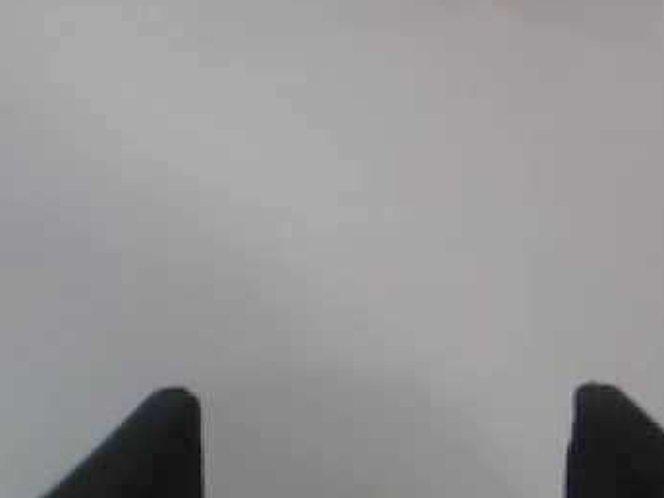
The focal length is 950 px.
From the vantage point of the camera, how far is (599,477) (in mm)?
105

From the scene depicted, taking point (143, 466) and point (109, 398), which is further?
point (109, 398)

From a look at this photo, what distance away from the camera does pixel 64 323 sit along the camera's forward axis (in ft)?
0.908

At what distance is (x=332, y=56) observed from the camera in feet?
0.939

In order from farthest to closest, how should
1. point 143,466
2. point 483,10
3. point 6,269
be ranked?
point 483,10 > point 6,269 > point 143,466

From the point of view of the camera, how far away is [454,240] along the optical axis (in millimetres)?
297

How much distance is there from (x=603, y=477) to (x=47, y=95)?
212 mm

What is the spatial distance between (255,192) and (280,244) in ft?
0.057

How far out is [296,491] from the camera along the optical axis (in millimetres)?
293

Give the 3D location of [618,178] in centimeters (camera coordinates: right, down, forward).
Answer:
(9.4, -2.3, 30.7)

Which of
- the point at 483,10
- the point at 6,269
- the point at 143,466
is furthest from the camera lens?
the point at 483,10

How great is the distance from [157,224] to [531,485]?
0.476ft

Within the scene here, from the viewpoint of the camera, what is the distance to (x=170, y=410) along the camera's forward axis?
112mm

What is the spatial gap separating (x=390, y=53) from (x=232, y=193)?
0.214 ft

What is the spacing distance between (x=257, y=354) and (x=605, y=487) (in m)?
0.192

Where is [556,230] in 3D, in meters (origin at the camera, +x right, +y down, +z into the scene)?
(0.073, -0.006, 0.304)

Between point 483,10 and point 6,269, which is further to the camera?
point 483,10

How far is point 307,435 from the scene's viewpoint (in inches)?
11.52

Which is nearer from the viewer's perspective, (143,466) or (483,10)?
(143,466)

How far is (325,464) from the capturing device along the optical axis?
294 millimetres

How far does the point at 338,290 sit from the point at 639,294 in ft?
0.332

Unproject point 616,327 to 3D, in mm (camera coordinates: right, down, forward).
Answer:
(93, 26, 310)

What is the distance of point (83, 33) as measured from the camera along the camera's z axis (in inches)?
10.73
